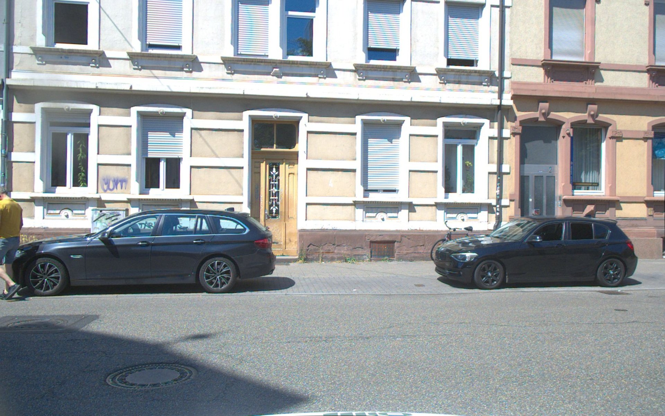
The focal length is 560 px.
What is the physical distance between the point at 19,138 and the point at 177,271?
717 cm

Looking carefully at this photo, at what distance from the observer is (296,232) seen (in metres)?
15.6

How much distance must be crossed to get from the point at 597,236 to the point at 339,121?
7.17 meters

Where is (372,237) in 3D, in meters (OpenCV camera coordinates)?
(0.97, 0.87, 15.54)

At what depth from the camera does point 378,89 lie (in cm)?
1564

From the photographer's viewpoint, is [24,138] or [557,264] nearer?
[557,264]

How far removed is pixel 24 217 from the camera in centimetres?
978

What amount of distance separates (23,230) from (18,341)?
421 centimetres

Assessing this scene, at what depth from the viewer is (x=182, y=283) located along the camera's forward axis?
10406 mm

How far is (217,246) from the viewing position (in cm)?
1031

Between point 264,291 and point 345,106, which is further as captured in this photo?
point 345,106

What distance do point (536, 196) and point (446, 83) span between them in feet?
13.7

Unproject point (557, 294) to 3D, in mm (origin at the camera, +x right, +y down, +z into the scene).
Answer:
(4098, 1606, 10454)

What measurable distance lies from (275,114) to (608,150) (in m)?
9.97

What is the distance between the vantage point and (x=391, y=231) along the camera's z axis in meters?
15.6

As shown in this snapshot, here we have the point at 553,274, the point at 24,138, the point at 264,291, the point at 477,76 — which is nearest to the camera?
the point at 264,291

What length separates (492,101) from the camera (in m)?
16.0

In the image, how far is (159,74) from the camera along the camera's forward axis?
1483cm

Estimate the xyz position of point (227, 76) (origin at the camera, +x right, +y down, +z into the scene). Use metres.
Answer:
(-2.98, -3.30, 15.09)

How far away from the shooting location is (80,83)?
14.5 meters

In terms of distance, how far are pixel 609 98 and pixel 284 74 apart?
962 cm

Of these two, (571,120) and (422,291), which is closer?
(422,291)

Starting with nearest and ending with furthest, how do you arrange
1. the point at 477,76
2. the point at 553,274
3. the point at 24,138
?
the point at 553,274
the point at 24,138
the point at 477,76
